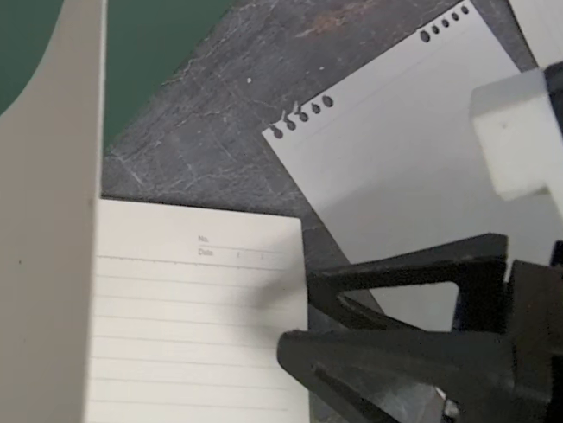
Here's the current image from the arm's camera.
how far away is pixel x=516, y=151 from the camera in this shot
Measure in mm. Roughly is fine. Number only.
208

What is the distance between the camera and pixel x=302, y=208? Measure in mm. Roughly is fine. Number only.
322

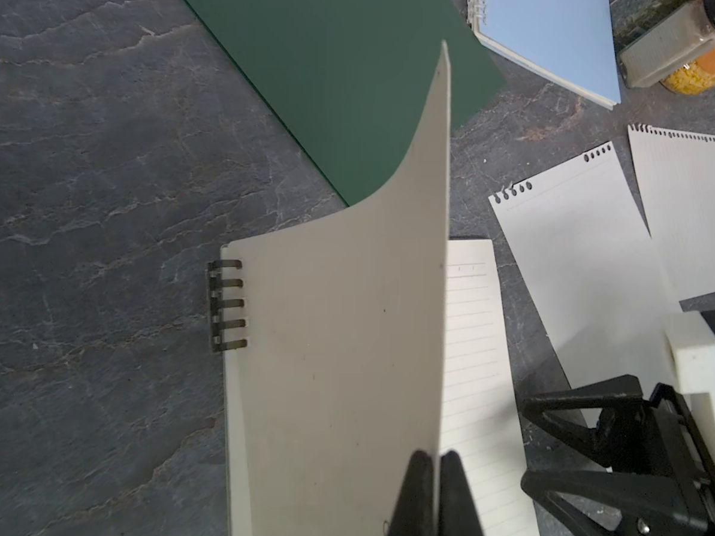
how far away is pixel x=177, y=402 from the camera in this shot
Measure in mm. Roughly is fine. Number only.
220

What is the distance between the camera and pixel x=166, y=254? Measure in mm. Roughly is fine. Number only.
228

